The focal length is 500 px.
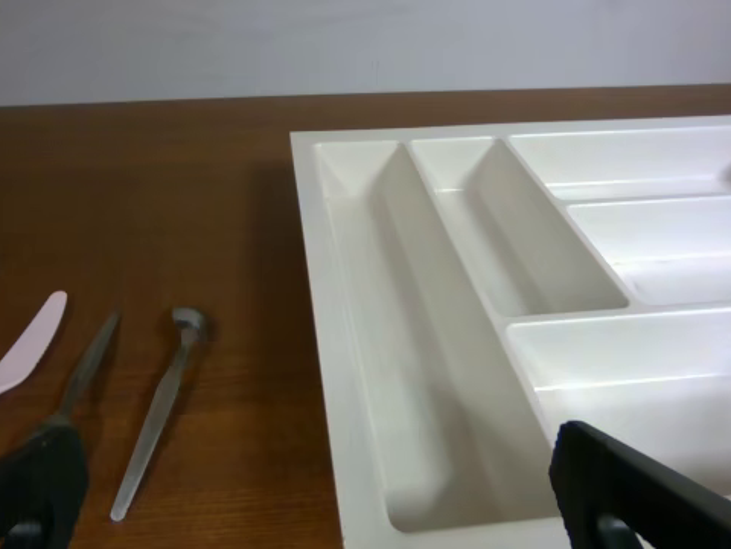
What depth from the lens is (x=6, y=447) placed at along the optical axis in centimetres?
23.6

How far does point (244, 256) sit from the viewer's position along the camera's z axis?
361mm

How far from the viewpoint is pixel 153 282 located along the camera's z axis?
33.5cm

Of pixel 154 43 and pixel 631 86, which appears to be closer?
pixel 154 43

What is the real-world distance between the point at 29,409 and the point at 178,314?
0.097m

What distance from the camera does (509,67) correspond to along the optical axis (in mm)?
617

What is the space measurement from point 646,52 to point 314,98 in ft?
1.357

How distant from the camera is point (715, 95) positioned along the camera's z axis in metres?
0.644

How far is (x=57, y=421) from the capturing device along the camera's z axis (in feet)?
0.813

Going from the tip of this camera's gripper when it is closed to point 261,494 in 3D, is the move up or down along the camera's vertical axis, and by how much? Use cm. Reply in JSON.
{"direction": "down", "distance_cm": 7.1}

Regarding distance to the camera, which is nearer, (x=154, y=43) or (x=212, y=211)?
(x=212, y=211)

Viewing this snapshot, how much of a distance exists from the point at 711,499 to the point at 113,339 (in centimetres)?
30.3

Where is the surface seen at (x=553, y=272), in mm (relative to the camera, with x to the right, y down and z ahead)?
(124, -1, 339)

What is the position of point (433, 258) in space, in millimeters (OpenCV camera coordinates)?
(45, -11, 340)

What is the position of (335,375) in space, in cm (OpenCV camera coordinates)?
(-1.4, 4.6, 22.5)

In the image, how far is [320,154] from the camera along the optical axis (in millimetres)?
400

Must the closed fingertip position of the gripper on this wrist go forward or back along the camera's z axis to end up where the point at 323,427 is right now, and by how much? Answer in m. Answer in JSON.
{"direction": "forward", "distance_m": 0.166}

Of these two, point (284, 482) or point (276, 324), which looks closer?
point (284, 482)

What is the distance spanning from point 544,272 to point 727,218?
150 millimetres

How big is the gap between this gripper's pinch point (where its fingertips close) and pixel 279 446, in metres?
0.169

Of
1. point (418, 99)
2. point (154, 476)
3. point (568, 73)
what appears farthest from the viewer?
point (568, 73)

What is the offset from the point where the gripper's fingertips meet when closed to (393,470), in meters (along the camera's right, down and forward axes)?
(0.022, 0.062, 0.149)

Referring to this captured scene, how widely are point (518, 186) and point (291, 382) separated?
0.761 feet

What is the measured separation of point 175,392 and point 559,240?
0.850 ft

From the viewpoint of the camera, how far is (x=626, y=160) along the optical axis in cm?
45.5

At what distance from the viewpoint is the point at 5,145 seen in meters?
0.468

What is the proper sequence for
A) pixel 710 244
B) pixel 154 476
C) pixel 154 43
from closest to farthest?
pixel 154 476
pixel 710 244
pixel 154 43
